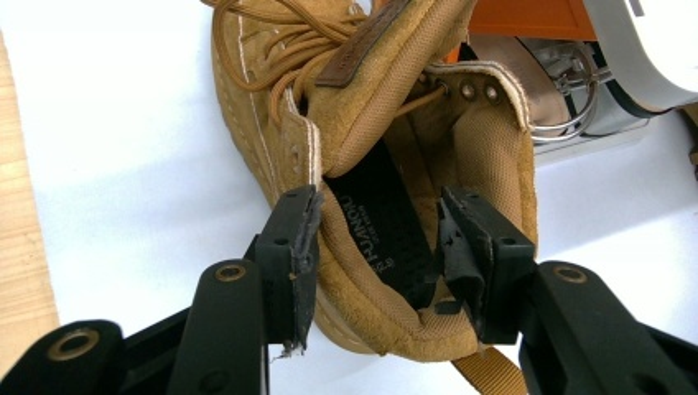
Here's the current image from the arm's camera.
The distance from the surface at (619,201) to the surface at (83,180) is 43.3 centimeters.
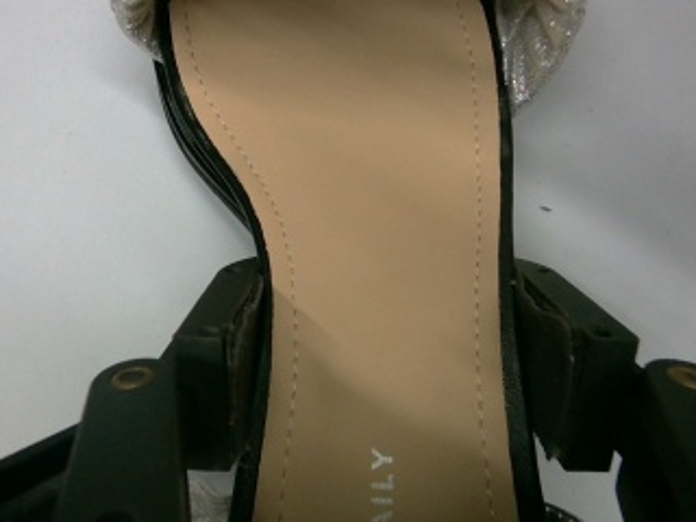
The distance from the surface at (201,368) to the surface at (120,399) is 1.1 centimeters.
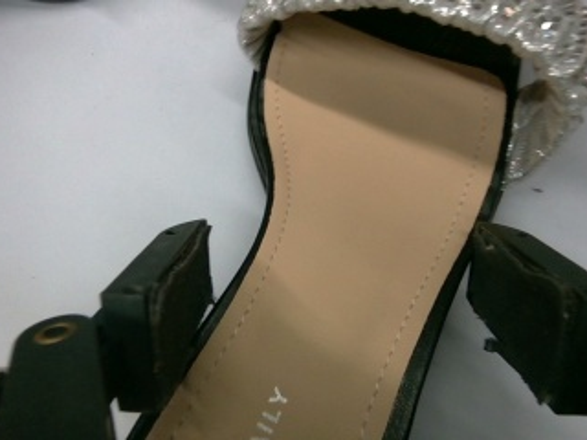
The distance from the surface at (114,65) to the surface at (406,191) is 12.6 centimeters.
